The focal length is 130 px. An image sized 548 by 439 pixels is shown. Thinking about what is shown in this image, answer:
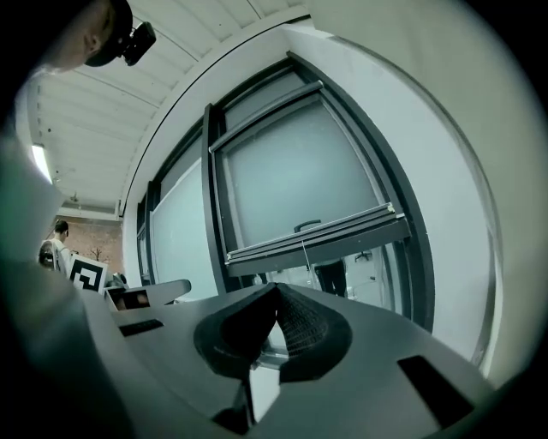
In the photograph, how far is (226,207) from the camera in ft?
2.479

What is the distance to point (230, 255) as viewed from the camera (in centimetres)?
65.8

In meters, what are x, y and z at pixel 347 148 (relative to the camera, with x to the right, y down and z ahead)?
(0.336, -0.342, 0.523)

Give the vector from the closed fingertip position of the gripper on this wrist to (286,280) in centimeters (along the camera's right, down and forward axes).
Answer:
(5.5, 24.1, 48.9)

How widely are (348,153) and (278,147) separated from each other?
37.7 cm

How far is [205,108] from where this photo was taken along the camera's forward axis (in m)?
0.966

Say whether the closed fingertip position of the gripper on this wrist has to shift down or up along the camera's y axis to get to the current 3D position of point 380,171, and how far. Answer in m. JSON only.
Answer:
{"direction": "up", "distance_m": 0.238}

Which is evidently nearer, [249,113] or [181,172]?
[249,113]

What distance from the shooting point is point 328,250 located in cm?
46.9

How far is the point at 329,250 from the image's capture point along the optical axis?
46.7 centimetres

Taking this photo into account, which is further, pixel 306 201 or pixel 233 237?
pixel 233 237

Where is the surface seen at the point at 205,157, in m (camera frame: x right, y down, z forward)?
(-0.501, -0.450, 0.796)

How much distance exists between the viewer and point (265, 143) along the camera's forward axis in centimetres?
72.5

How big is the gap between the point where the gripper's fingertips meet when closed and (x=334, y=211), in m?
0.510

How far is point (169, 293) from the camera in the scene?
13.9cm

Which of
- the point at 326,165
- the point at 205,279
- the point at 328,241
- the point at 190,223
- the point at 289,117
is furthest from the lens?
the point at 190,223

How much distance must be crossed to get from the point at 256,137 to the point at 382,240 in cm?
88.9

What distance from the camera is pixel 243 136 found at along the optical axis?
0.754 m

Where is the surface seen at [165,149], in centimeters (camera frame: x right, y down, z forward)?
(-146.1, -93.6, 126.1)

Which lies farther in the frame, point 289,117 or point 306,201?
point 289,117

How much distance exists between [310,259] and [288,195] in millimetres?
325

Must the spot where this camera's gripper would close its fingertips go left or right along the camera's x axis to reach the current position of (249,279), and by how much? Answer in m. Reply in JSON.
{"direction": "left", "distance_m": 0.148}

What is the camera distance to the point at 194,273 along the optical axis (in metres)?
0.920

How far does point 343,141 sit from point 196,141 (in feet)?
5.004

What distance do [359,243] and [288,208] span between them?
0.352 meters

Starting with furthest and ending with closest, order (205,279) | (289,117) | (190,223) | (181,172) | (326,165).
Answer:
1. (181,172)
2. (190,223)
3. (205,279)
4. (289,117)
5. (326,165)

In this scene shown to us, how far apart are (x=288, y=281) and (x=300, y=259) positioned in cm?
16.7
